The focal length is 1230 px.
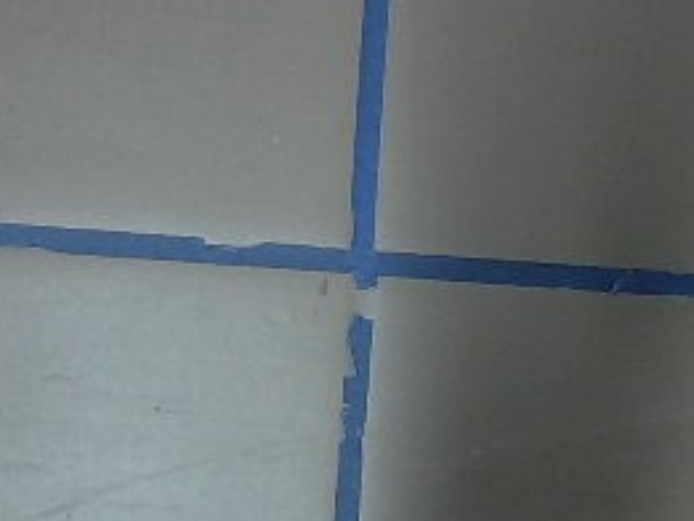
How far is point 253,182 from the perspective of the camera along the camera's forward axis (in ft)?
1.621

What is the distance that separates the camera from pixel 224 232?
496 millimetres

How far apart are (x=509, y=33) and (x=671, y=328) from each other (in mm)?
135

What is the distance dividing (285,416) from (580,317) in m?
0.126

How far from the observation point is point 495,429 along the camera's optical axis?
496mm

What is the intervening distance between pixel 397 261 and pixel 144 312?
102 mm

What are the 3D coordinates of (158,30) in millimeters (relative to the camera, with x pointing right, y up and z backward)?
(-73, 89, -492)

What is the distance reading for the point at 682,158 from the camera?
1.598 feet

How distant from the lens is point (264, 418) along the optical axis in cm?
50.0

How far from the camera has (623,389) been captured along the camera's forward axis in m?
0.493

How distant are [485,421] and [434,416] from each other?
21mm

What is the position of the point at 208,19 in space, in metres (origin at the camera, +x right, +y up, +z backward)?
(-0.053, 0.093, -0.491)

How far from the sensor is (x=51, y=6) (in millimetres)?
493

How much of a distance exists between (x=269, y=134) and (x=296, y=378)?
0.098 m

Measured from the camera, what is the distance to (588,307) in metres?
0.492

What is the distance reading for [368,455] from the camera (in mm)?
499

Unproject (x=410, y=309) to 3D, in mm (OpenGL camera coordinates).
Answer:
(26, -20, -495)

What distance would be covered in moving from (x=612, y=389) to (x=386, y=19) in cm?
17.3
